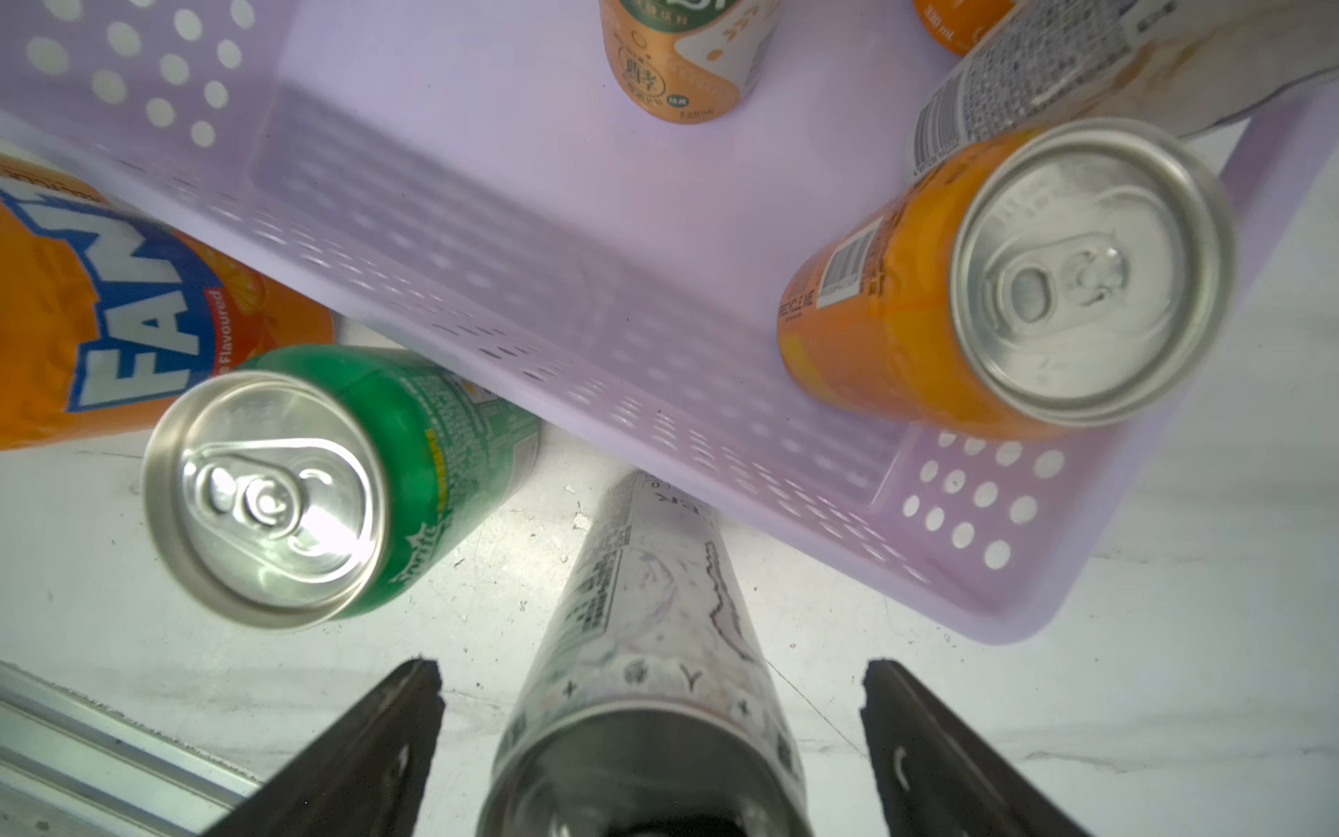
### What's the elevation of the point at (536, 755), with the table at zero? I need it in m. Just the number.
0.142

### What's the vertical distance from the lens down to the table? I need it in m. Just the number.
0.211

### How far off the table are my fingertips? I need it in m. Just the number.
0.121

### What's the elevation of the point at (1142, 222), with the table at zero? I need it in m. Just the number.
0.115

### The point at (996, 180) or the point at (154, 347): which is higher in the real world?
point at (996, 180)

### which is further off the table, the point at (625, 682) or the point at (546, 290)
point at (625, 682)

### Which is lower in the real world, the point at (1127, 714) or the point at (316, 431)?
point at (1127, 714)

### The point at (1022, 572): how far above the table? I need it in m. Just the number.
0.080

